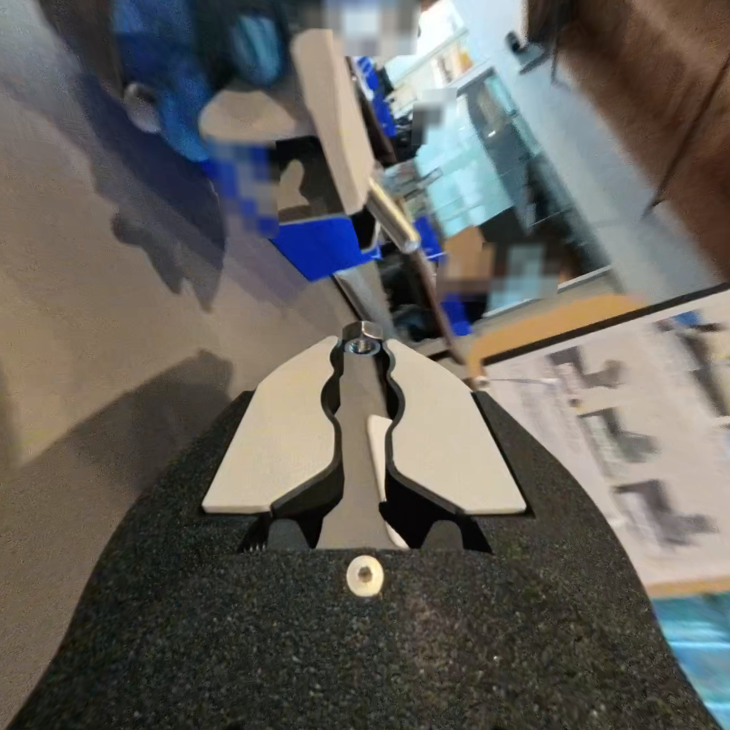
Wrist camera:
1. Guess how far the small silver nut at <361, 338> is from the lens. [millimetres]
124
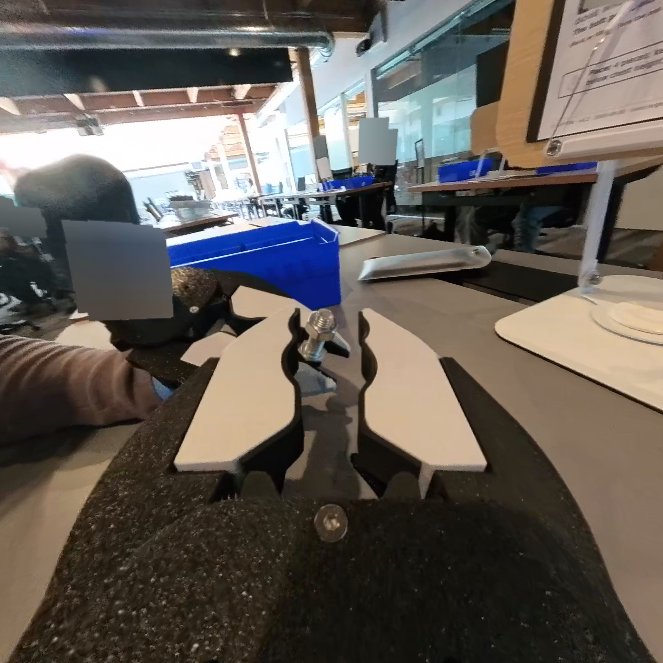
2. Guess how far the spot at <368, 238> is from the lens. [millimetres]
765
